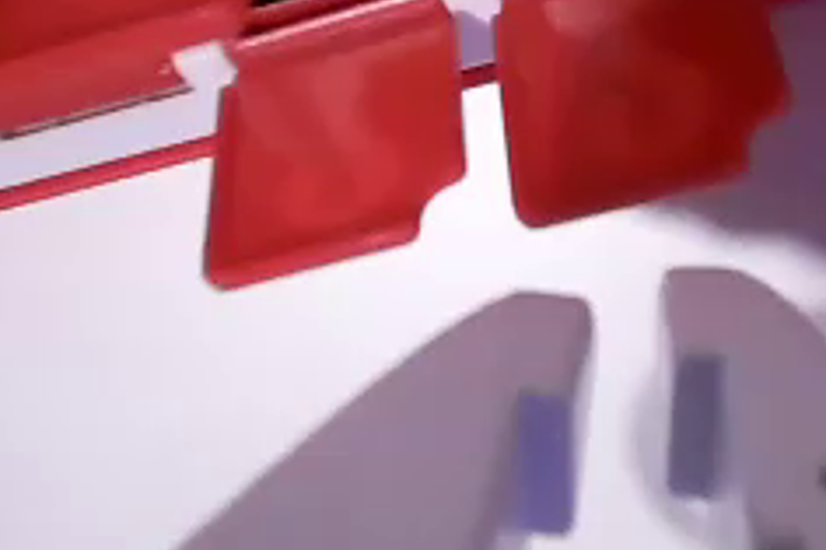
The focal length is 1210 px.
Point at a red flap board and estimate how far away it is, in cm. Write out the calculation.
Location: (638, 61)
Edge pixels: (500, 93), (763, 18)
Apparent size = √((763 - 500)² + (93 - 18)²) = 273 px
Real size ≈ 2.7 cm
Distance from the camera = focal length × real size / apparent size = 1210 × 2.7 / 273 = 12.0 cm
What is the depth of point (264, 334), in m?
0.163
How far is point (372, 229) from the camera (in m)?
0.114
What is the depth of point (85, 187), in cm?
15.5
